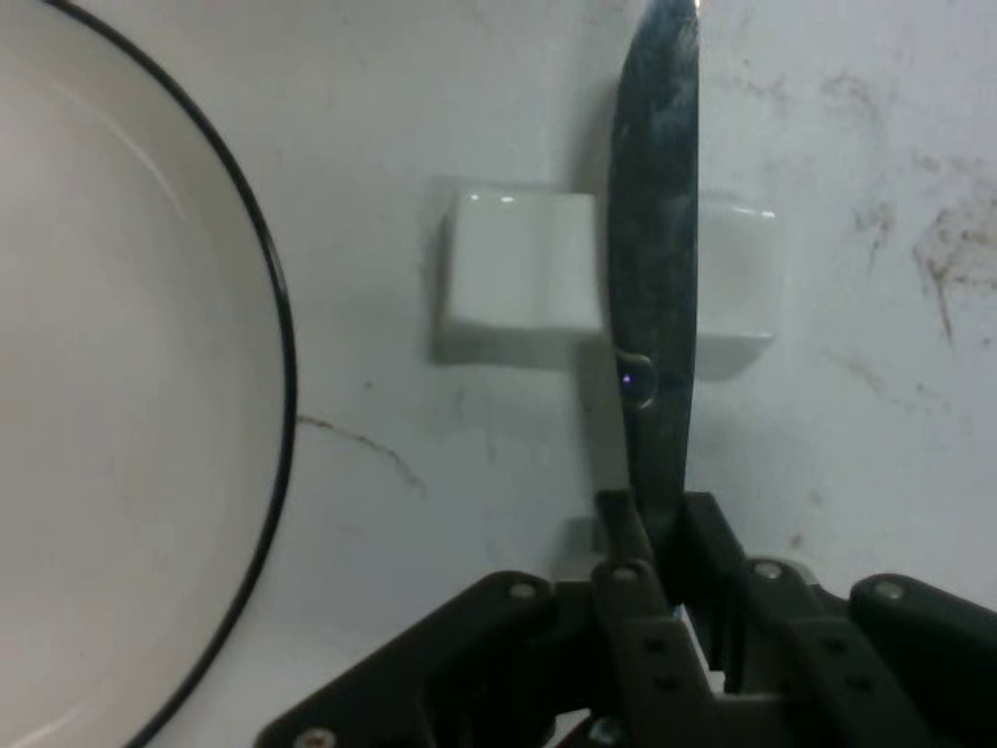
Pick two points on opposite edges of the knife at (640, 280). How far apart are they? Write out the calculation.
Real size ≈ 1.8 cm
Edge pixels: (608, 280), (696, 281)
Size in the image = √((696 − 608)² + (281 − 280)²) = 88 px
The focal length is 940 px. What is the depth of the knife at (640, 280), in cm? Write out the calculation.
Depth = focal length × real size / size in the image = 940 × 1.8 / 88 = 19.2 cm
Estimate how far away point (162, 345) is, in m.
0.205
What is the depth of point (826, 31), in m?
0.221
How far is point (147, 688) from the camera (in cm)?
19.2
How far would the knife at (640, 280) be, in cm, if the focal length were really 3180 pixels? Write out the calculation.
Depth = focal length × real size / size in the image = 3180 × 1.8 / 88 = 65.0 cm
